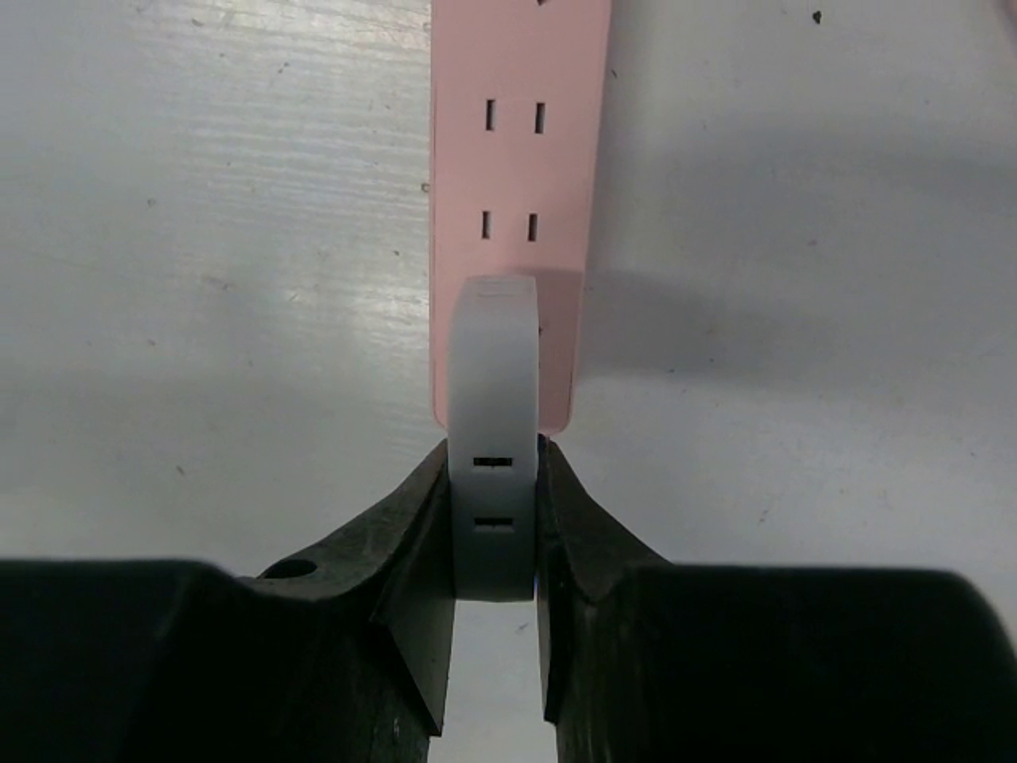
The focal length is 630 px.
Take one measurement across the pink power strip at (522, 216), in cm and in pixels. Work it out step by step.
Actual span ≈ 4.3 cm
Opposite edges: (432, 215), (589, 217)
Span in pixels = √((589 - 432)² + (217 - 215)²) = 157 px
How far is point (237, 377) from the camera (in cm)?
22.0
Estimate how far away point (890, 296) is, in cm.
20.5
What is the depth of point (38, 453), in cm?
23.3
